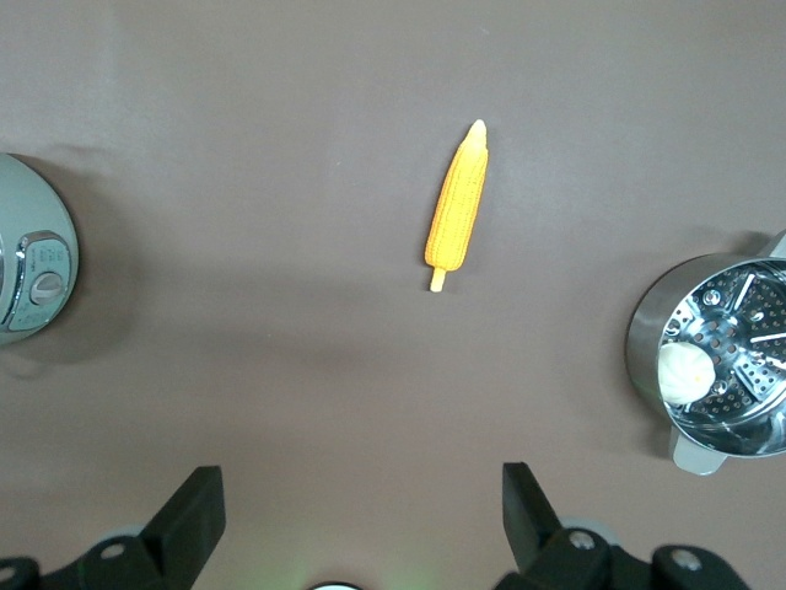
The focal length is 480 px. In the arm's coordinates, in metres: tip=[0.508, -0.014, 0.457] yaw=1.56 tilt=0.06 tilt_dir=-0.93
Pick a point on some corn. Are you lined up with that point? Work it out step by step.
Corn: pixel (459, 197)
Going straight down, the gripper lands at: (401, 289)
Error right in the picture ≈ 0.071 m
Error up in the picture ≈ 0.113 m
Picture right, in the arm's axes = (cos(yaw), sin(yaw)) = (cos(1.56), sin(1.56)) = (0.011, 1.000)
Picture up, in the arm's axes = (-sin(yaw), cos(yaw)) = (-1.000, 0.011)
Move = error right * picture right + error up * picture up = 0.071 * (0.011, 1.000) + 0.113 * (-1.000, 0.011) = (-0.112, 0.072) m
Target = tip + move = (0.508, -0.014) + (-0.112, 0.072) = (0.396, 0.058) m
Length of the move = sqrt((-0.112)^2 + 0.072^2) = 0.133 m
Lined up (within 0.02 m)? 0.133 >= 0.02, so no
